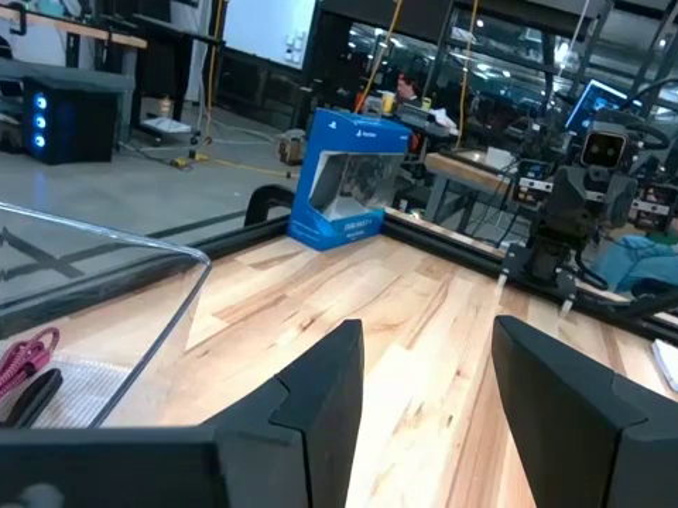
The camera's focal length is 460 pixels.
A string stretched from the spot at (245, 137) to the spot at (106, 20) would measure 1.72m.
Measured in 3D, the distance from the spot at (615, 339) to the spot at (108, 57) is 3.71m.
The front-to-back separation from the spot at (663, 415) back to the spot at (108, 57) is 3.31m.
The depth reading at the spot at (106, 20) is 3.31m.
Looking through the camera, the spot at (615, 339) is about 0.62m away.
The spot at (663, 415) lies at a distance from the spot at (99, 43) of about 4.01m.
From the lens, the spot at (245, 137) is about 4.87m away.
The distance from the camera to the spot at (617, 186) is 0.48m.
